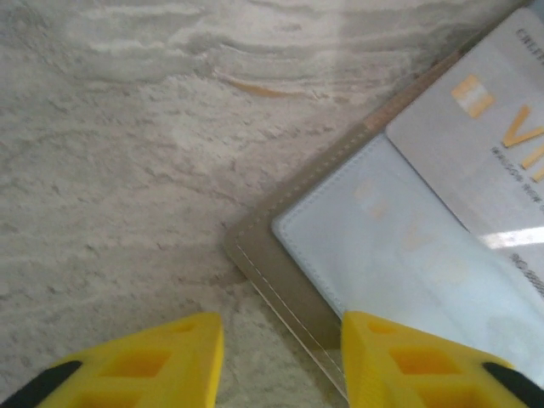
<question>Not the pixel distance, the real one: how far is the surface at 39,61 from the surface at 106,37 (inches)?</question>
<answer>about 0.7 in</answer>
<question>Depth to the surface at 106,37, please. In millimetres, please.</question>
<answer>about 94 mm</answer>
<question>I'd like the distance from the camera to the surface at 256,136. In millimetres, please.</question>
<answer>about 101 mm</answer>
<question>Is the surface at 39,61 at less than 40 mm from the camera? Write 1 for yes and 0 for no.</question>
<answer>0</answer>
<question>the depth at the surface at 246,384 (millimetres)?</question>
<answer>about 95 mm</answer>
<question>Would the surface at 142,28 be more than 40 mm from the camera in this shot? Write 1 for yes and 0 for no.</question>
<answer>1</answer>
